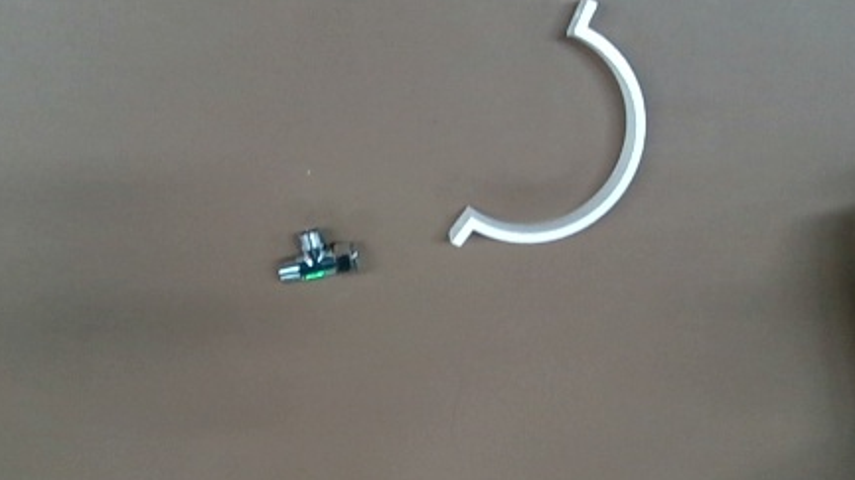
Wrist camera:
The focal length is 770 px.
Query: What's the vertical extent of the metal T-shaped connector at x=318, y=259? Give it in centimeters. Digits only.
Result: 1.6
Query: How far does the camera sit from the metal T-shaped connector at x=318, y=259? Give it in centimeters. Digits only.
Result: 57.2
